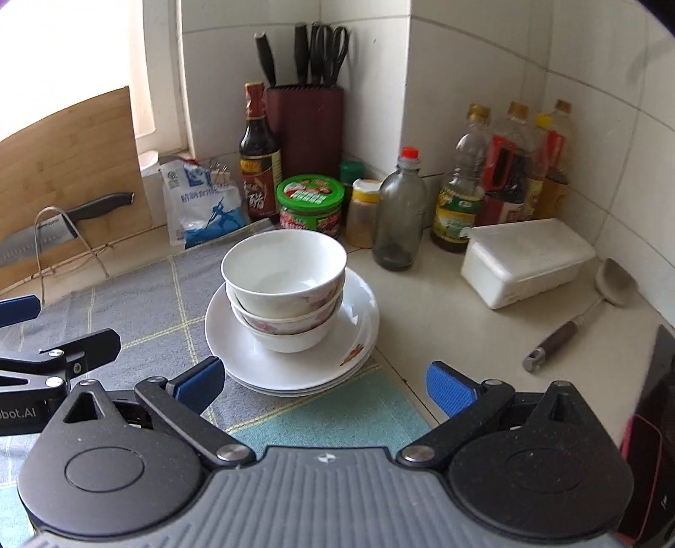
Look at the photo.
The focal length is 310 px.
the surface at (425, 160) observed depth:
42 cm
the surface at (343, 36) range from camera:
39 cm
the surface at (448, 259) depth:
46 cm
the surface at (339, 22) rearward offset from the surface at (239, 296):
14 cm
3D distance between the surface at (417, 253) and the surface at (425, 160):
14 cm
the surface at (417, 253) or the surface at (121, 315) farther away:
The surface at (417, 253)
